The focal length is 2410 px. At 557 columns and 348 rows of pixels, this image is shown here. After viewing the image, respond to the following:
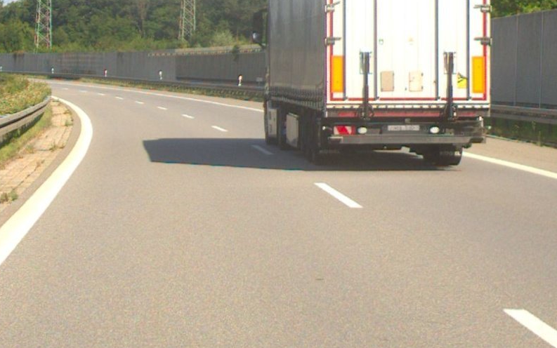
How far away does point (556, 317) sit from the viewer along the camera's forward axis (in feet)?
50.4

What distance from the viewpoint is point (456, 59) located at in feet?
117

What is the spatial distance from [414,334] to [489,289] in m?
3.12

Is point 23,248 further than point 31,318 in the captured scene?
Yes

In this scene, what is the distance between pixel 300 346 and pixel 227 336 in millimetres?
678

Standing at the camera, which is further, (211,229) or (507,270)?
(211,229)

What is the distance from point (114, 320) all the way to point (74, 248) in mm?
6243

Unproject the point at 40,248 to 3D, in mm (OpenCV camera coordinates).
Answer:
(-2084, 646, 21027)

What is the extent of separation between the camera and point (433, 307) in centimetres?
1590

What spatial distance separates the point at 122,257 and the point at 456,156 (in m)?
19.0

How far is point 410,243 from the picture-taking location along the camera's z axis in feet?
72.1

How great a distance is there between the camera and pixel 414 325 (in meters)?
14.8

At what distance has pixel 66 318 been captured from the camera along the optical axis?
15020 millimetres

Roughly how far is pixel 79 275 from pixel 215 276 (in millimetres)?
1055

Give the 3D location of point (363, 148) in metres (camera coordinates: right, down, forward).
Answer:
(1.32, -0.40, 37.63)

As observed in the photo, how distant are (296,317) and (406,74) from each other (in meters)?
20.7

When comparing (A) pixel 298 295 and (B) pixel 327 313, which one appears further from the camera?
(A) pixel 298 295

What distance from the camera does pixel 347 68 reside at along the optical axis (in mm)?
36246

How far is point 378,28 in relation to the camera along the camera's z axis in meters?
35.7

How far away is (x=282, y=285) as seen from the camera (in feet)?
57.4

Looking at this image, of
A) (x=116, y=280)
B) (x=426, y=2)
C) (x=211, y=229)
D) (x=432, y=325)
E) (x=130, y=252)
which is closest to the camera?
(x=432, y=325)

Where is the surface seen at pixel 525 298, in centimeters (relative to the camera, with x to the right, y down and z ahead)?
(168, 85, 1655)

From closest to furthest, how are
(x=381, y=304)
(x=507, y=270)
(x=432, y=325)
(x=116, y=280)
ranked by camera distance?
(x=432, y=325)
(x=381, y=304)
(x=116, y=280)
(x=507, y=270)
